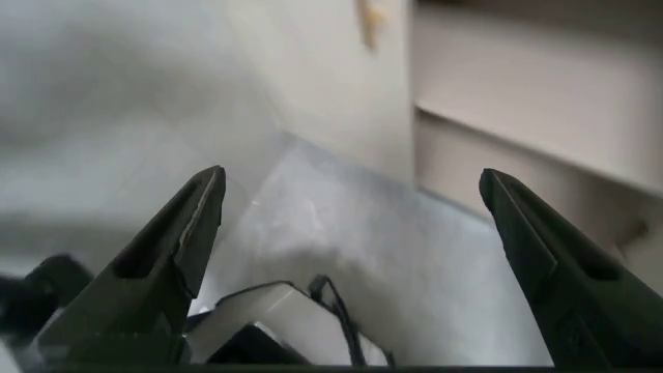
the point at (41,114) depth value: 51.1 cm.
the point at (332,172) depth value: 103.0 cm.
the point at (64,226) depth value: 62.3 cm.
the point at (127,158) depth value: 64.9 cm.
